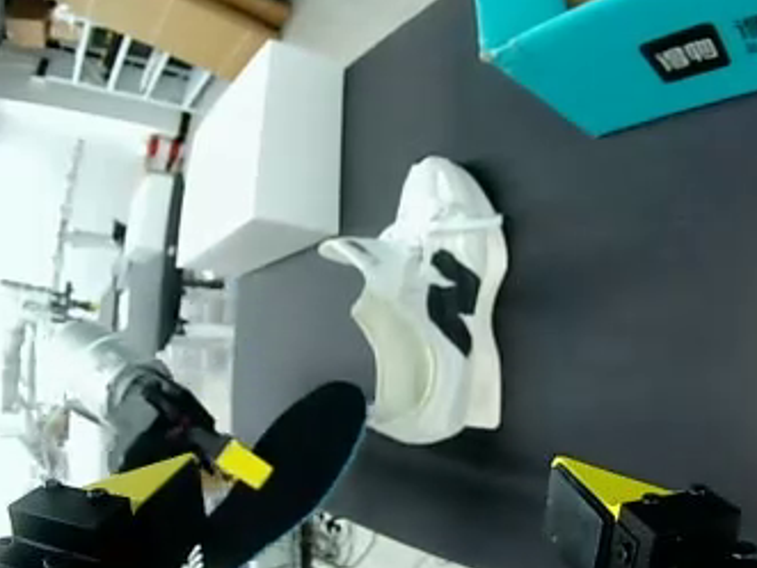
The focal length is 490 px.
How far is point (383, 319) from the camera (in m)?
0.459
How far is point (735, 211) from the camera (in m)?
0.285
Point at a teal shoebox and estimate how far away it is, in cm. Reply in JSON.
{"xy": [719, 17], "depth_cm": 20.5}
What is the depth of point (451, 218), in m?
0.448
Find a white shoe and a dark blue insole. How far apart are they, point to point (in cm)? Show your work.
White shoe: pixel (426, 312), depth ≈ 42.1 cm
Dark blue insole: pixel (255, 500), depth ≈ 34.4 cm
Gap in the image plane ≈ 19.9 cm
Depth gap = 42.1 - 34.4 = 7.7 cm
Total distance = √(gap in the image plane² + depth gap²) = √(19.9² + 7.7²) = 21.3 cm
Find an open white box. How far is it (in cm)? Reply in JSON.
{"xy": [257, 152], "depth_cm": 63.3}
